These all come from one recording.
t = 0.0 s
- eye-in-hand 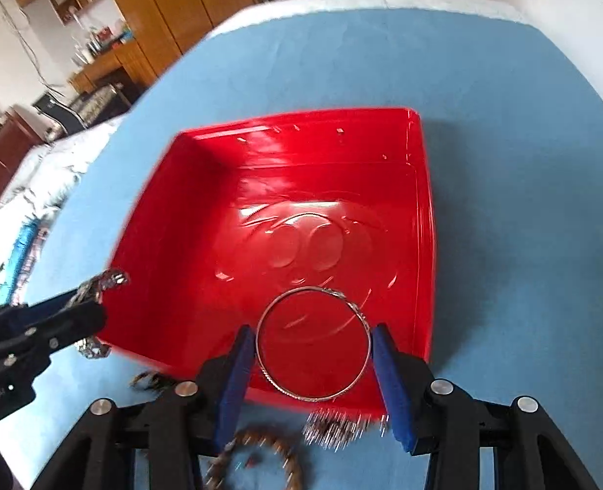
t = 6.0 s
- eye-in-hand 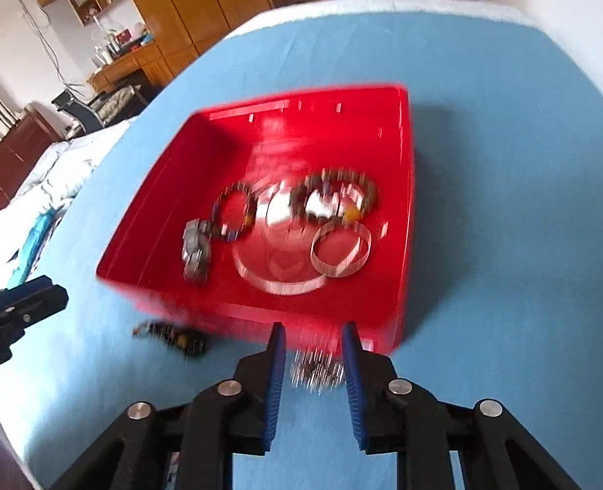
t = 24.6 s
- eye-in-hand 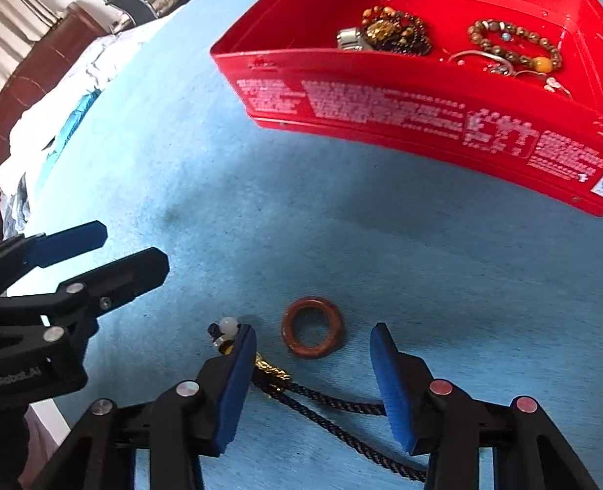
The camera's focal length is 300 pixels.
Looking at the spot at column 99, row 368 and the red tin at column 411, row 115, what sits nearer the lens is the red tin at column 411, row 115.
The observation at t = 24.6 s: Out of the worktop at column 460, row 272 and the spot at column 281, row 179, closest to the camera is the worktop at column 460, row 272.
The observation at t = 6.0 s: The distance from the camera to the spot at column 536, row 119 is 26.2 cm.
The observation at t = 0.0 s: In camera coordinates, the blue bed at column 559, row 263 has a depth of 18.4 cm.
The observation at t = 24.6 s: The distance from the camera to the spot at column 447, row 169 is 14.0 cm.
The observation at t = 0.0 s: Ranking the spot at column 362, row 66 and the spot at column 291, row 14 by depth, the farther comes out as the spot at column 291, row 14.
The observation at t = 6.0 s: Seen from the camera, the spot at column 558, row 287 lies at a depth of 16.4 cm.
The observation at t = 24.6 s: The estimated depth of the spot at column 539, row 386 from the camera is 9.1 cm.
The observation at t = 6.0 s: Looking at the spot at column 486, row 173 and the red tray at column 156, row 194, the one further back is the red tray at column 156, row 194.
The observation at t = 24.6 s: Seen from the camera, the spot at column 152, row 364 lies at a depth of 15.4 cm.
